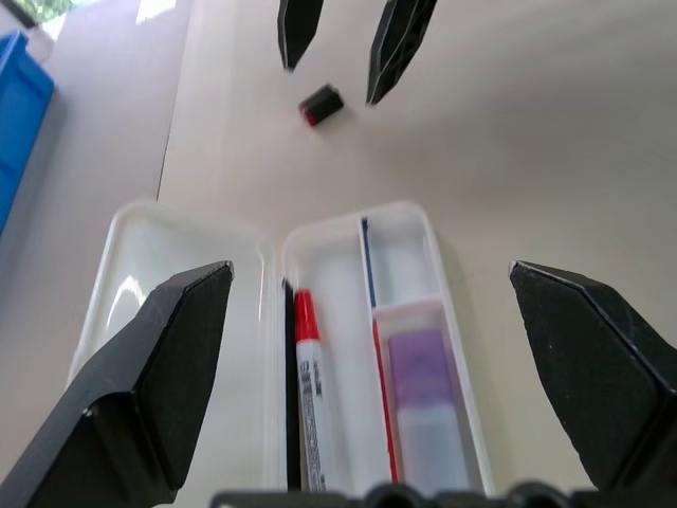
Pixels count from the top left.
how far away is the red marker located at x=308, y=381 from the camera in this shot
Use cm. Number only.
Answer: 20.2
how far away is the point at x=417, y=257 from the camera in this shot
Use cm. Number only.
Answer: 22.9
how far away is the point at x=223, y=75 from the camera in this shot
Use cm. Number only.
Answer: 39.4
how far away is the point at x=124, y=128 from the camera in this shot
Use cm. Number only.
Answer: 40.5
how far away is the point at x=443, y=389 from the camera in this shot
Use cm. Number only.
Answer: 18.0
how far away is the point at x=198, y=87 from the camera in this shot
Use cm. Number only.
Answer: 39.9
